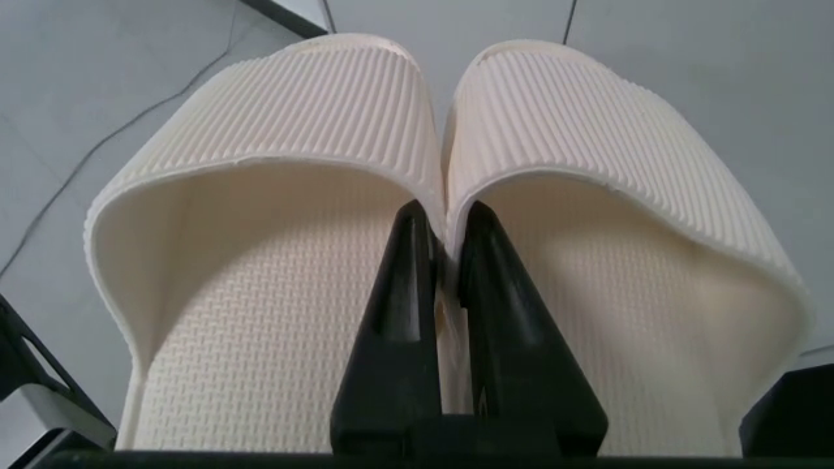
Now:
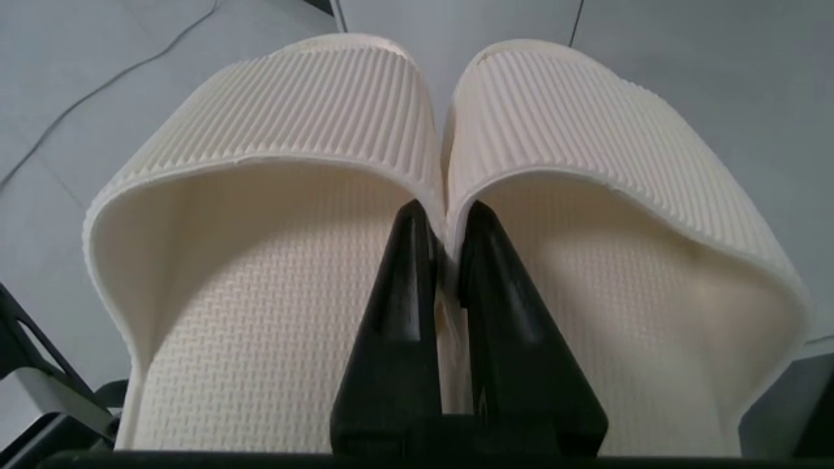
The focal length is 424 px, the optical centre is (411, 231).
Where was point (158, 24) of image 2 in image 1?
[177, 66]
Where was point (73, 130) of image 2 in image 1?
[102, 168]
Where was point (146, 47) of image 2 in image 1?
[167, 89]
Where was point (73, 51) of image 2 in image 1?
[99, 92]
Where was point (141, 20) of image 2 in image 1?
[161, 62]
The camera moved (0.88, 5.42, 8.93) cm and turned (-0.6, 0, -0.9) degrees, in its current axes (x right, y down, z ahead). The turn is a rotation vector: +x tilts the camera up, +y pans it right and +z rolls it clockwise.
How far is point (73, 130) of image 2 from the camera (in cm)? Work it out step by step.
Same point in image 1: (102, 168)
Lens distortion: small
With the camera's turn undone = (102, 168) rotated by (0.6, 0, 0.9) degrees = (103, 159)
Shift in x = 103 - 73 = 30 px
Pixels from centre = 103 - 411 = -308 px
Depth = (focal length * move right - pixels from centre * move ahead) / shift = (424 * 0.88 - (-308) * 8.93) / 30 = (373.12 - (-2750.44)) / 30 = 3123.56 / 30 = 104.1 cm
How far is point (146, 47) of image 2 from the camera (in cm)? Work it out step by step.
Same point in image 1: (167, 89)
Lens distortion: small
With the camera's turn undone = (167, 89) rotated by (0.6, 0, 0.9) degrees = (168, 80)
Shift in y = 80 - 47 = 33 px
Pixels from centre = 80 - 231 = -151 px
Depth = (focal length * move down - pixels from centre * move ahead) / shift = (424 * 5.42 - (-151) * 8.93) / 33 = (2298.08 - (-1348.43)) / 33 = 3646.51 / 33 = 110.5 cm
